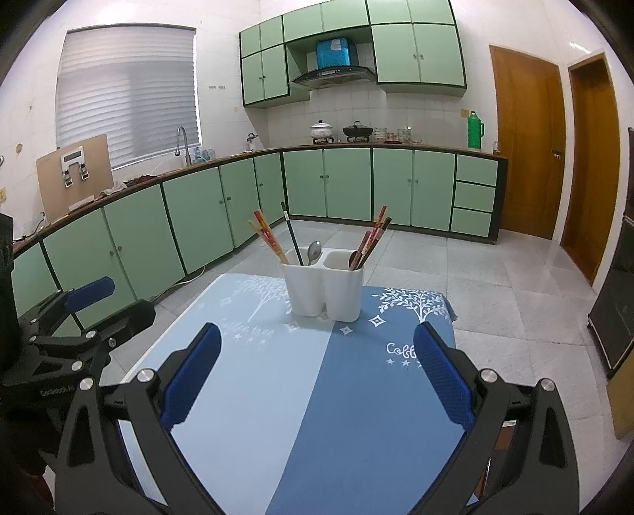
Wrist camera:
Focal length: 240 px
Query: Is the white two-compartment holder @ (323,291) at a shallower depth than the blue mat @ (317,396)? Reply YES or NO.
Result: NO.
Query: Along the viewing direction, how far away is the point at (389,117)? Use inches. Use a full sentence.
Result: From the lens, the point at (389,117) is about 83.5 inches away.
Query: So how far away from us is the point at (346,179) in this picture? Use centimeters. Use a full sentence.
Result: The point at (346,179) has a depth from the camera of 213.0 centimeters.
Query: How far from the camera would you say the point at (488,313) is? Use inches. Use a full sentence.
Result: The z-distance from the camera to the point at (488,313) is 42.2 inches.
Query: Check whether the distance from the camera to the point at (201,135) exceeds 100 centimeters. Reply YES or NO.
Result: YES.
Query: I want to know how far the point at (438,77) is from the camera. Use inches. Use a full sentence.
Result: Relative to the camera, the point at (438,77) sits at a depth of 54.3 inches.
